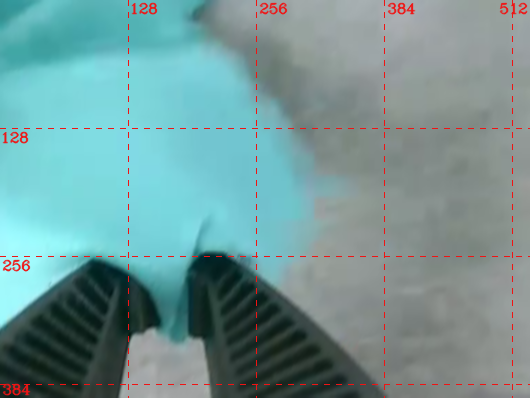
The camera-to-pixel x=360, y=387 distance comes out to 0.090 m.
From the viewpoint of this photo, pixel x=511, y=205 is 0.289 m away.
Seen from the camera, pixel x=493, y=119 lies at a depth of 0.282 m.
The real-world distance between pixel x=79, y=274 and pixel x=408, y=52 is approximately 0.199 m.
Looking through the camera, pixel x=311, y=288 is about 0.273 m away.
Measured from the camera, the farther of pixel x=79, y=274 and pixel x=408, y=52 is pixel x=408, y=52.
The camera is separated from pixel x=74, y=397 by 0.089 m.
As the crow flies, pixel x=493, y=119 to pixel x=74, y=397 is 0.240 m.
